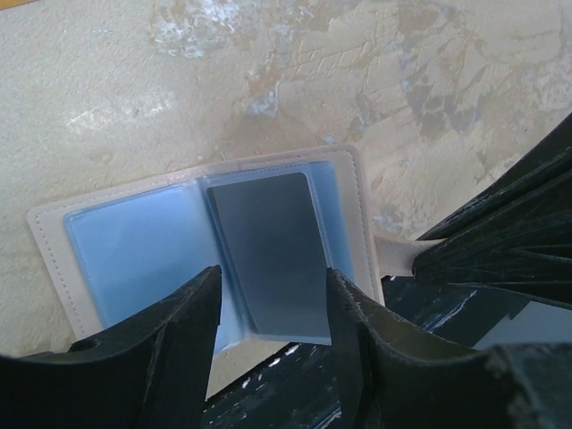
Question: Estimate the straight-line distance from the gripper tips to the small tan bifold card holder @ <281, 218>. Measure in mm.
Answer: 26mm

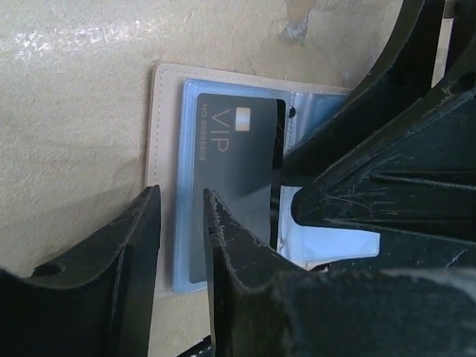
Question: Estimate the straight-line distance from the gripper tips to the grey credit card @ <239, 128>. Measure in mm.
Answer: 48mm

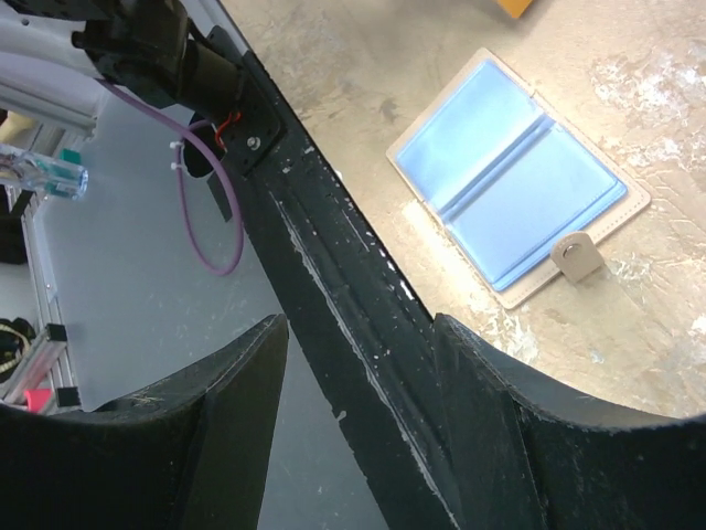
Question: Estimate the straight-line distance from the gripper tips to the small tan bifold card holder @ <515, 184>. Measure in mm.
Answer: 183mm

